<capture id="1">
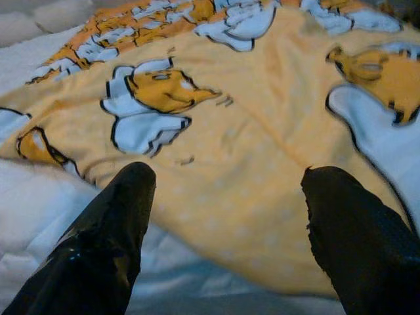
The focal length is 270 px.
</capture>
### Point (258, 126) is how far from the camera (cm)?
around 34.3 centimeters

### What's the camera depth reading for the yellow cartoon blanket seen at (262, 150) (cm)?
around 31.2 centimeters

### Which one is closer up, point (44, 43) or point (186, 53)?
point (186, 53)

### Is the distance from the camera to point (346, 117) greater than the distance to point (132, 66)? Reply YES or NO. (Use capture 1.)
NO

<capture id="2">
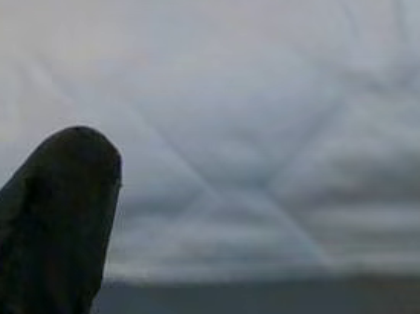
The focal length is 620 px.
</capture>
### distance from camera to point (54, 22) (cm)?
around 47.5 centimeters

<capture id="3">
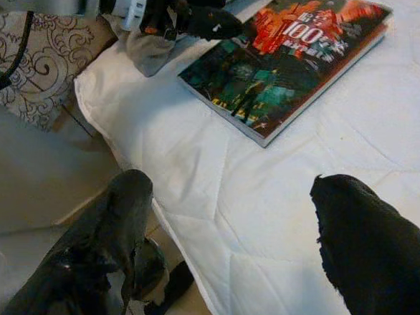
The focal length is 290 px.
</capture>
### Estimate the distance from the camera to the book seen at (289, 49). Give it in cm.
around 32.4 centimeters

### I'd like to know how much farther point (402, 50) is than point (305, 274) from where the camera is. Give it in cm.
around 7.6 centimeters

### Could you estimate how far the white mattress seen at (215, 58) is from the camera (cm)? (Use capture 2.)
around 40.8 centimeters

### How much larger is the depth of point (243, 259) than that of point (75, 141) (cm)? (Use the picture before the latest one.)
around 29.7 centimeters

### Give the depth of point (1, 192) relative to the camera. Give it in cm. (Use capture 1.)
around 39.1 centimeters

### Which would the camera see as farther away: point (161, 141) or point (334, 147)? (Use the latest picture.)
point (161, 141)

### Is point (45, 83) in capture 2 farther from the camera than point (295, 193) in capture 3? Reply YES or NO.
YES

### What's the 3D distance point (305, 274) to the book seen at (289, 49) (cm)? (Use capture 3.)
around 23.6 centimeters

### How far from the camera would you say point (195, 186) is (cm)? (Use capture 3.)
around 29.2 centimeters

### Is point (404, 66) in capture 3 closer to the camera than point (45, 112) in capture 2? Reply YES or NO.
YES

